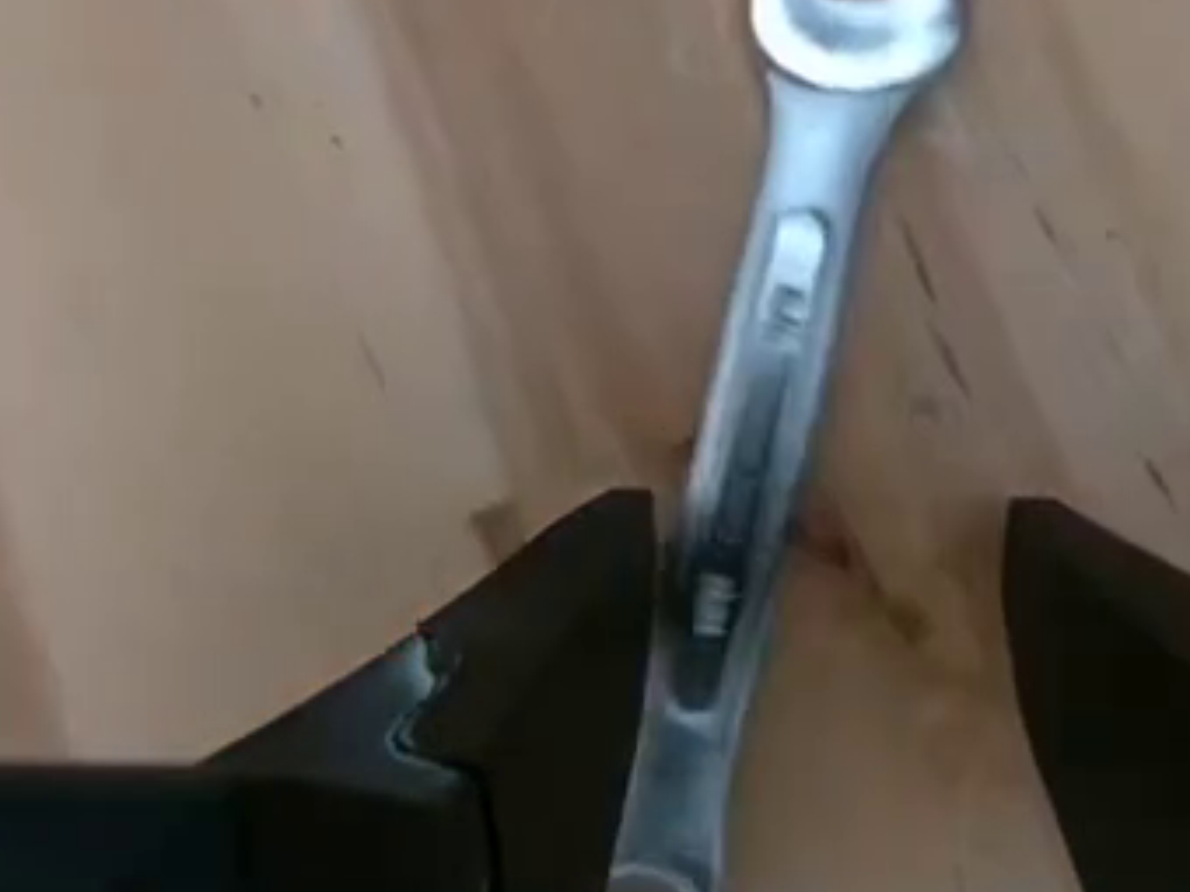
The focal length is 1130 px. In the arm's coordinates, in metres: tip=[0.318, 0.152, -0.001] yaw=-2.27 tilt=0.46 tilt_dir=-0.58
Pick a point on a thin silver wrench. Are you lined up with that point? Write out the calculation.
Thin silver wrench: pixel (775, 299)
Where the gripper would land: (834, 524)
Offset right in the image ~ -0.005 m
Offset up in the image ~ 0.022 m
Image right, in the arm's axes = (cos(yaw), sin(yaw)) = (cos(-2.27), sin(-2.27)) = (-0.644, -0.765)
Image up, in the arm's axes = (-sin(yaw), cos(yaw)) = (0.765, -0.644)
Move = offset right * image right + offset up * image up = -0.005 * (-0.644, -0.765) + 0.022 * (0.765, -0.644) = (0.020, -0.010) m
Goal = tip + move = (0.318, 0.152) + (0.020, -0.010) = (0.338, 0.142) m
Distance to move = sqrt(0.020**2 + (-0.010)**2) = 0.022 m
Lined up (within 0.02 m)? 0.022 >= 0.02, so no
